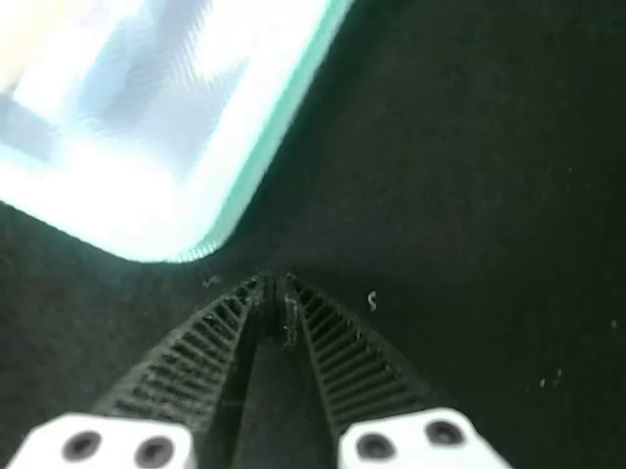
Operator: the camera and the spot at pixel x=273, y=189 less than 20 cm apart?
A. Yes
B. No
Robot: A
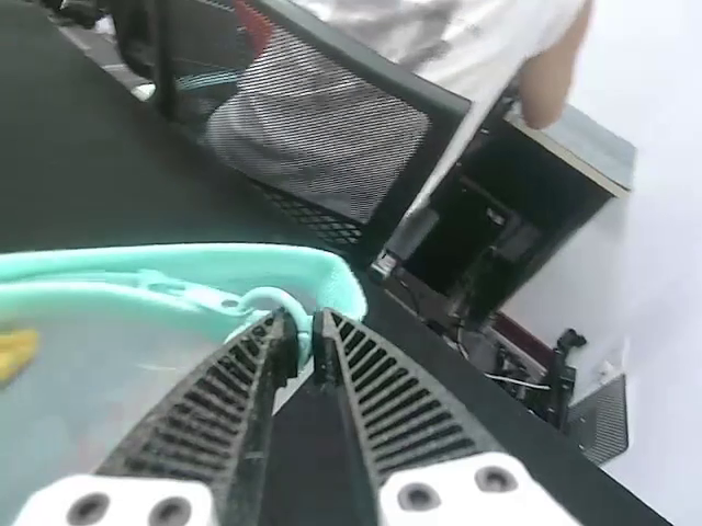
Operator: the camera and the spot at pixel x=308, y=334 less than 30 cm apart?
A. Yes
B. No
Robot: A
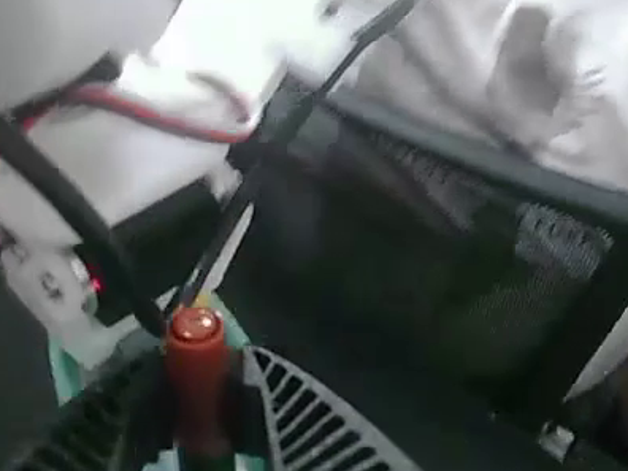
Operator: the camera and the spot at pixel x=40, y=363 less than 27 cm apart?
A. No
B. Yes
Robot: A
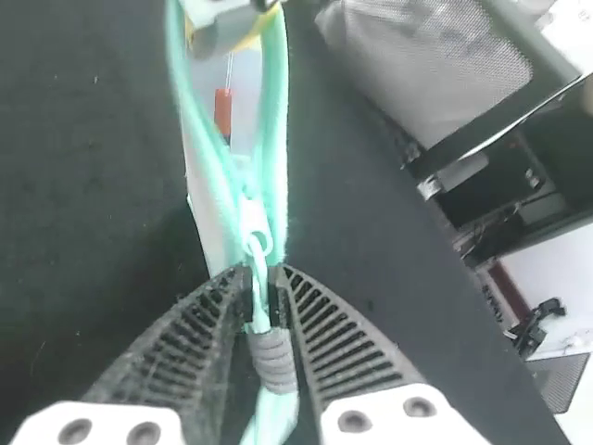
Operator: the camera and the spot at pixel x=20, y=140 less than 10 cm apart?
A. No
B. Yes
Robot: A
